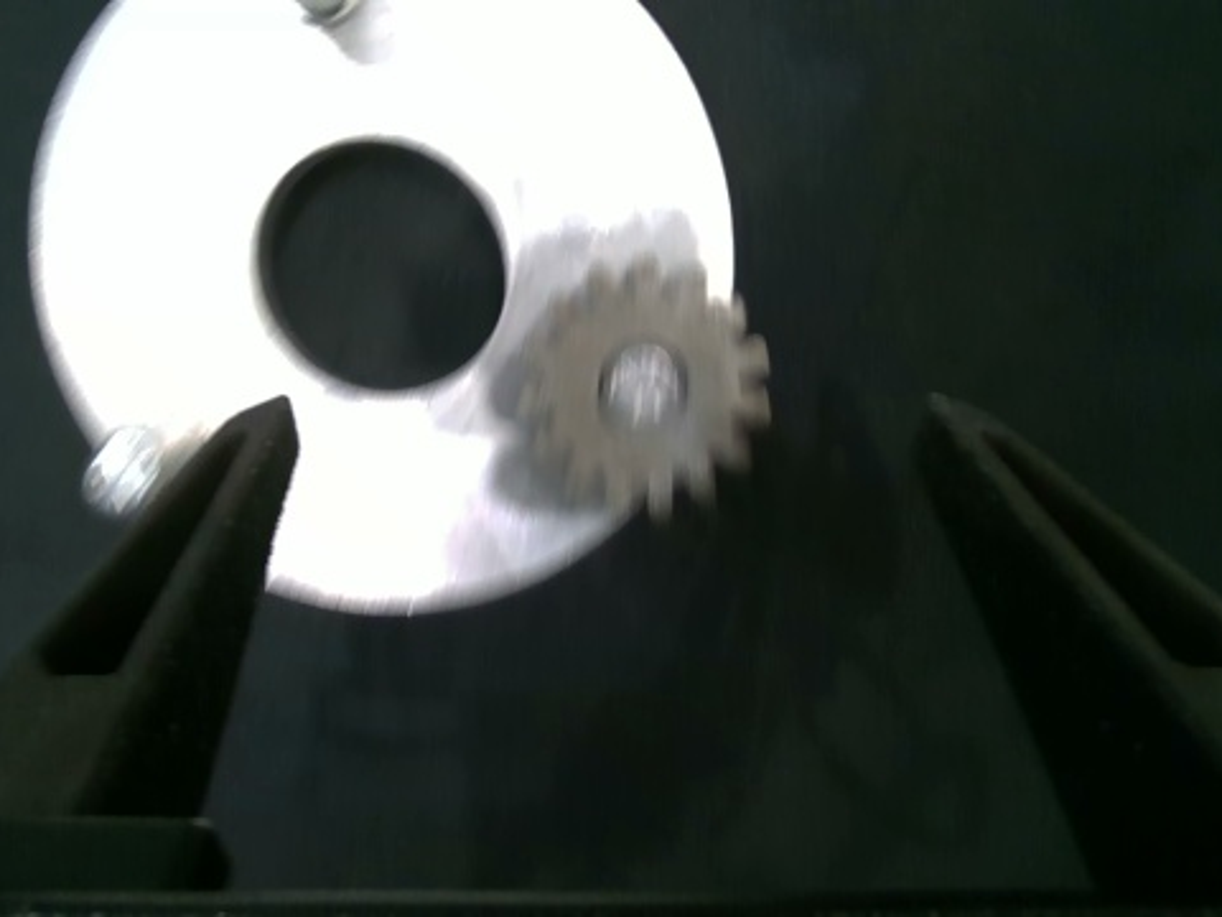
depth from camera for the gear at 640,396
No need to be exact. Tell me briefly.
The gear at 640,396 has a depth from the camera of 6 in.
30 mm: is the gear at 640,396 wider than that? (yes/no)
Yes.
